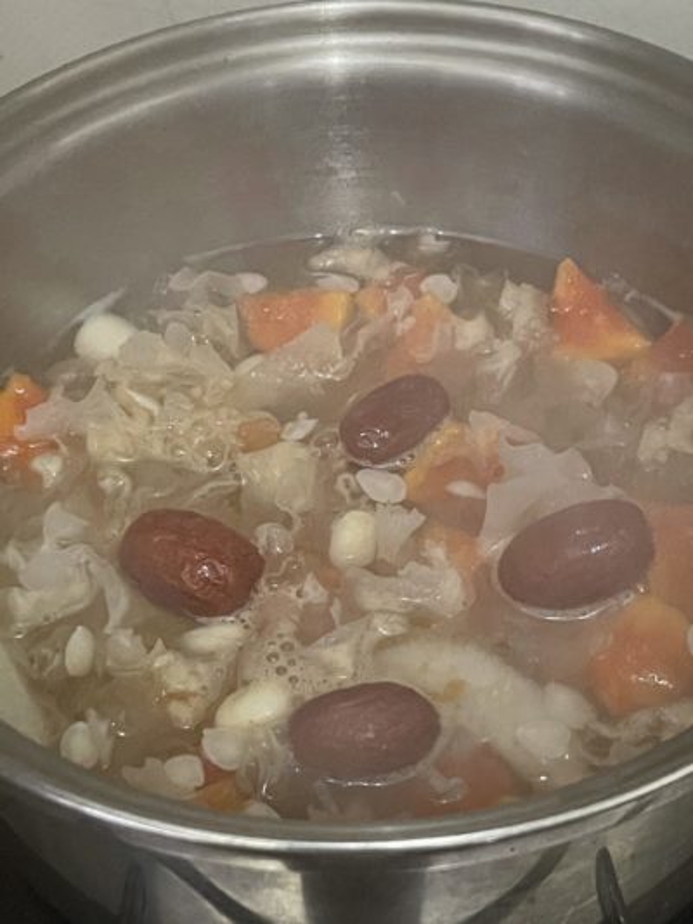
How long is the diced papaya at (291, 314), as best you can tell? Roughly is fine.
0.03 metres.
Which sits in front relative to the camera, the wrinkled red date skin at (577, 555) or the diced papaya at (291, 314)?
The wrinkled red date skin.
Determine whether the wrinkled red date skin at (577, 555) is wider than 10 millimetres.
Yep.
